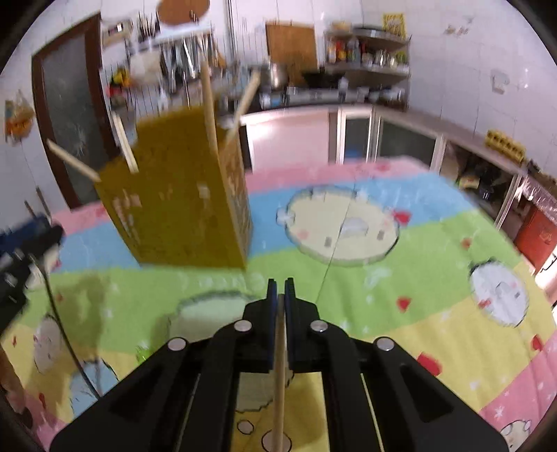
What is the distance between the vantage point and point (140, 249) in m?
0.22

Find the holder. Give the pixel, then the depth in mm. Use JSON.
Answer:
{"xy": [181, 195], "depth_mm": 170}

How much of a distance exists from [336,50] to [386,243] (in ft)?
6.38

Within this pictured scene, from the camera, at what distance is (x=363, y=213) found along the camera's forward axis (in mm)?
269

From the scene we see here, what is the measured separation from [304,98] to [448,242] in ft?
3.82

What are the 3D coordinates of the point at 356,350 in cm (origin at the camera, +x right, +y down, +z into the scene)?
(2.7, 4.3, 6.3)

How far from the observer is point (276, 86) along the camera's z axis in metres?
1.06

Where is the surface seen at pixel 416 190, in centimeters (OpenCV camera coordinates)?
(22.7, -6.2, 29.7)

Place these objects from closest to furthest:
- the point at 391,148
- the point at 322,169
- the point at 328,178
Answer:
the point at 328,178
the point at 322,169
the point at 391,148

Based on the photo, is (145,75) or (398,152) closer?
(145,75)

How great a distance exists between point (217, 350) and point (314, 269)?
0.524ft

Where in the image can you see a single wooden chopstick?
(279,382)

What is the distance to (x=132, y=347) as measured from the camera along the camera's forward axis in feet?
0.48

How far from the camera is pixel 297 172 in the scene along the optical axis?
1.207 feet

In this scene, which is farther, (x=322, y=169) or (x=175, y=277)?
(x=322, y=169)

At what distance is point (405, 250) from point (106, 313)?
354 mm

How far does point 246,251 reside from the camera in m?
0.23

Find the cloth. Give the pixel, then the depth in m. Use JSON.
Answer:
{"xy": [418, 278], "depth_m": 0.180}

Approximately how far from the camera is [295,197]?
313 mm

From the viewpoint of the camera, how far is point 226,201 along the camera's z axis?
17.5 cm
